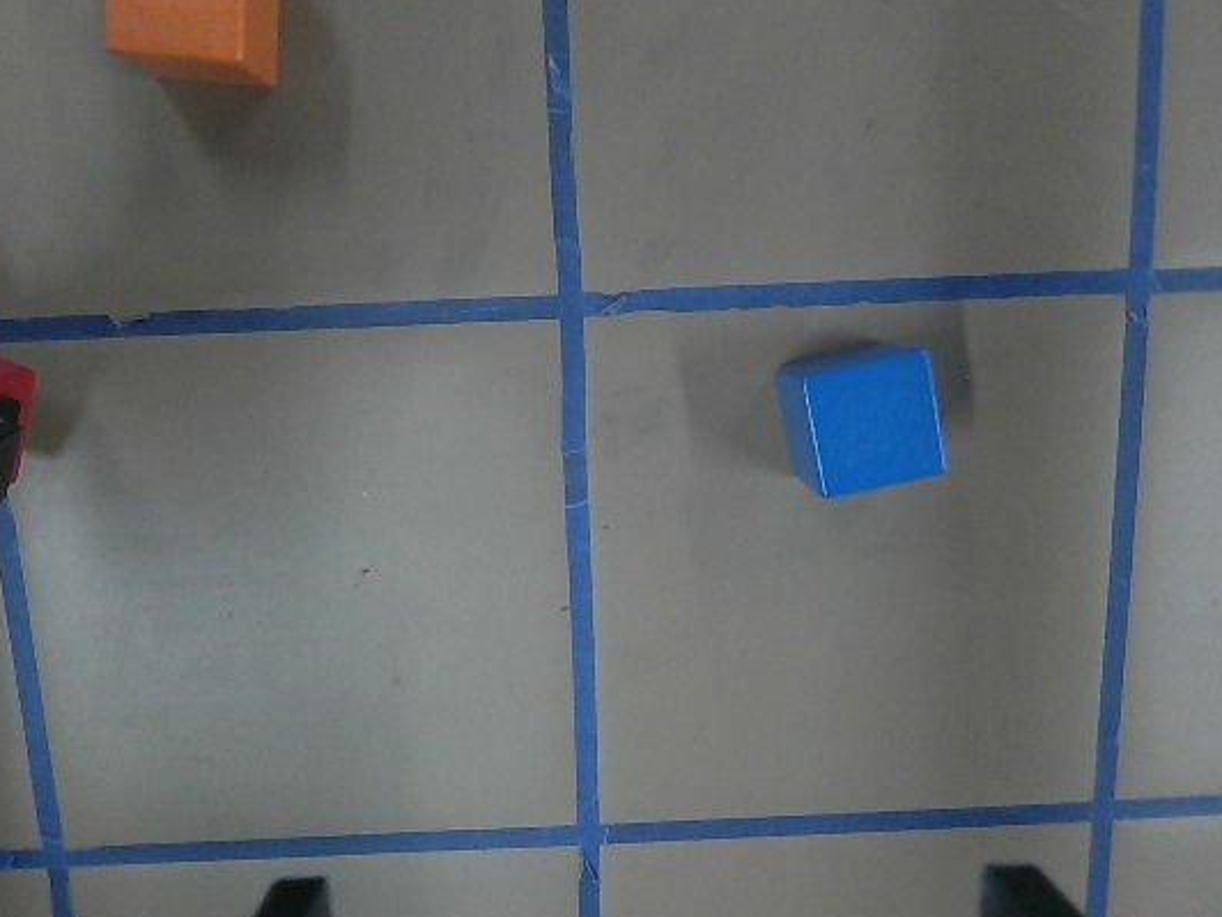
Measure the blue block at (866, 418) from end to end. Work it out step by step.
Actual size ≈ 5.9 cm
Endpoints: (786, 434), (935, 406)
Size in pixels = √((935 − 786)² + (434 − 406)²) = 152 px
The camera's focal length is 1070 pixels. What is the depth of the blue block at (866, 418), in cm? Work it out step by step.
Distance from the camera = focal length × actual size ÷ size in pixels = 1070 × 5.9 ÷ 152 = 41.5 cm
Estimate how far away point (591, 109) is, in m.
0.43
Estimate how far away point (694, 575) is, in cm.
46.9
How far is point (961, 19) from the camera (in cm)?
42.6
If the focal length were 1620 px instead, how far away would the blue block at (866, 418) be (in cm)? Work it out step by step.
Distance from the camera = focal length × actual size ÷ size in pixels = 1620 × 5.9 ÷ 152 = 62.9 cm
